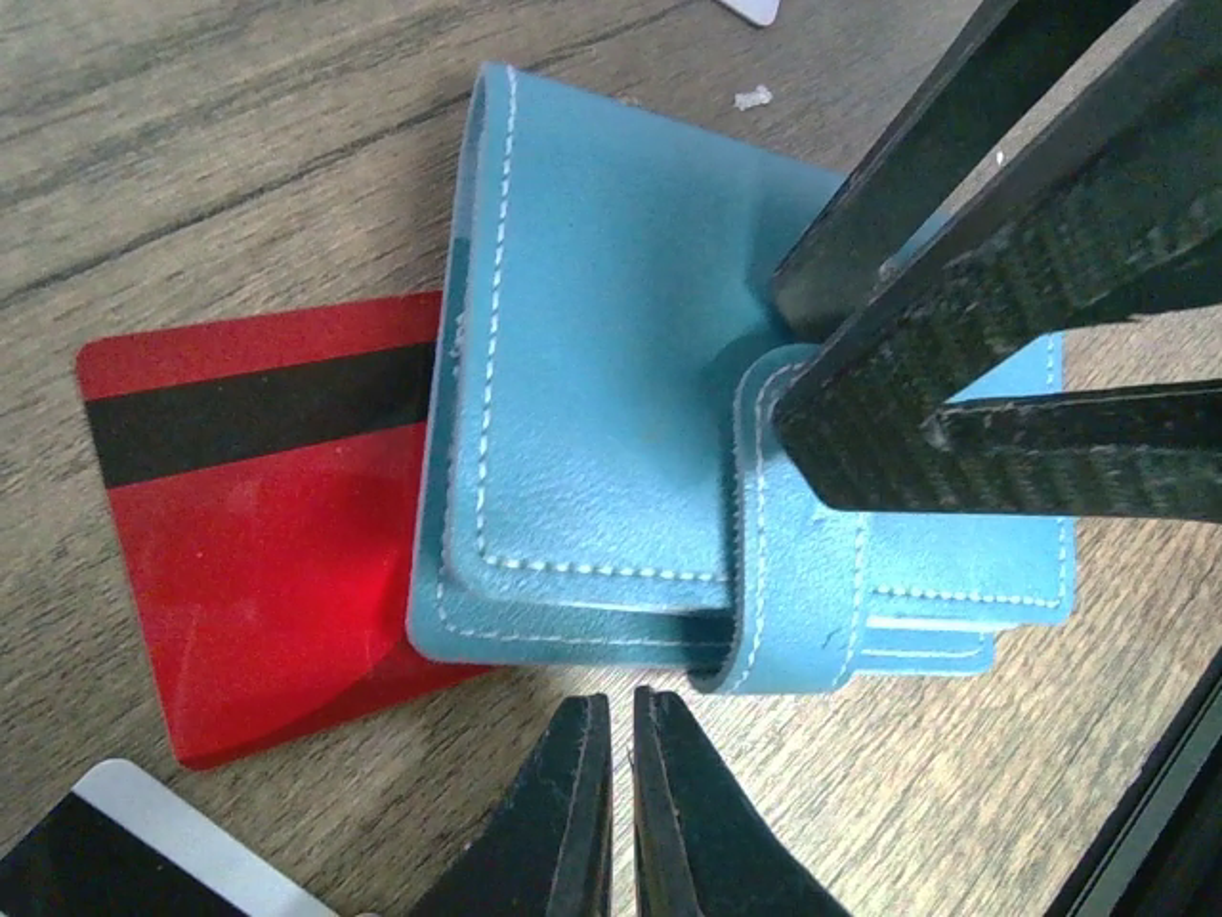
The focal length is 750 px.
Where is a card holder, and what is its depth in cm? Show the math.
Location: (621, 234)
Endpoints: (541, 663), (661, 116)
Span in the image = sqrt((661 - 541)^2 + (663 - 116)^2) = 560 px
Actual span ≈ 7.7 cm
Distance = focal length * actual span / span in the image = 750 * 7.7 / 560 = 10.3 cm
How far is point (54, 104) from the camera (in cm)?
9.1
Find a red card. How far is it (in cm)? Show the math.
Location: (260, 440)
Endpoints: (255, 318), (317, 730)
Span in the image = sqrt((317 - 255)^2 + (730 - 318)^2) = 417 px
Actual span ≈ 5.4 cm
Distance = focal length * actual span / span in the image = 750 * 5.4 / 417 = 9.7 cm
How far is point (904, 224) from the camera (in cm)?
9.6
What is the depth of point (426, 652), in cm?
9.2
